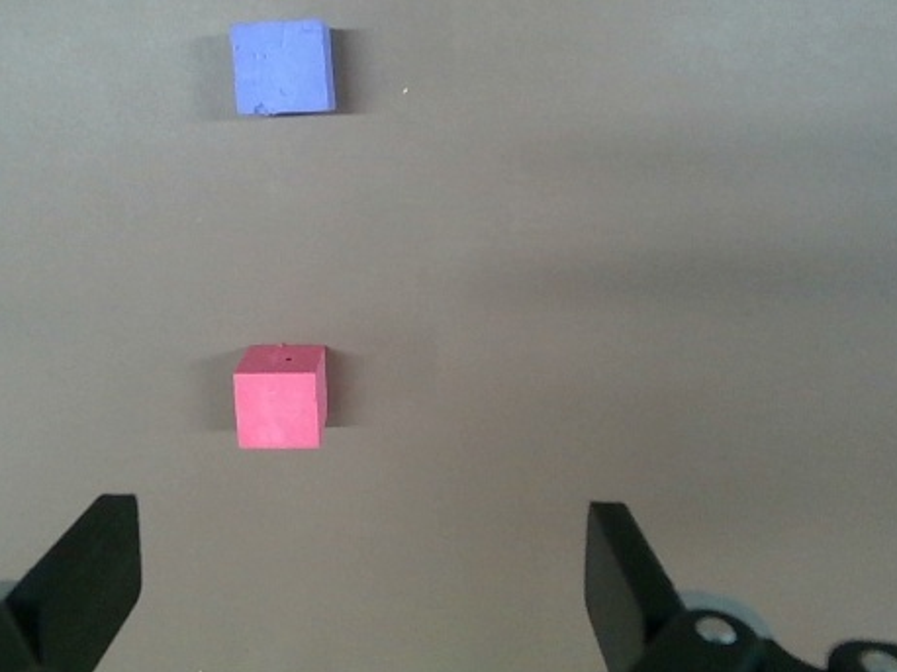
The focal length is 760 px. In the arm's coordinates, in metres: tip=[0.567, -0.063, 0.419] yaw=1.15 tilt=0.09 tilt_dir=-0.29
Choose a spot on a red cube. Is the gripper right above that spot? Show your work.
Red cube: at (283, 400)
Going straight down, the gripper lands at: (392, 241)
Offset right in the image ≈ -0.081 m
Offset up in the image ≈ -0.106 m
Image right, in the arm's axes = (cos(yaw), sin(yaw)) = (cos(1.15), sin(1.15)) = (0.408, 0.913)
Image up, in the arm's axes = (-sin(yaw), cos(yaw)) = (-0.913, 0.408)
Move = offset right · image right + offset up · image up = -0.081 · (0.408, 0.913) + (-0.106) · (-0.913, 0.408) = (0.064, -0.117) m
Target = tip + move = (0.567, -0.063) + (0.064, -0.117) = (0.631, -0.180) m
Distance to move = √(0.064² + (-0.117)²) = 0.133 m
Lined up (within 0.02 m)? 0.133 ≥ 0.02, so no
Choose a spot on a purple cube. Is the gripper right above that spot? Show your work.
Purple cube: at (283, 71)
Going straight down, the gripper lands at: (392, 241)
Offset right in the image ≈ -0.069 m
Offset up in the image ≈ 0.125 m
Image right, in the arm's axes = (cos(yaw), sin(yaw)) = (cos(1.15), sin(1.15)) = (0.408, 0.913)
Image up, in the arm's axes = (-sin(yaw), cos(yaw)) = (-0.913, 0.408)
Move = offset right · image right + offset up · image up = -0.069 · (0.408, 0.913) + 0.125 · (-0.913, 0.408) = (-0.142, -0.012) m
Target = tip + move = (0.567, -0.063) + (-0.142, -0.012) = (0.425, -0.075) m
Distance to move = √((-0.142)² + (-0.012)²) = 0.143 m
Lined up (within 0.02 m)? 0.143 ≥ 0.02, so no
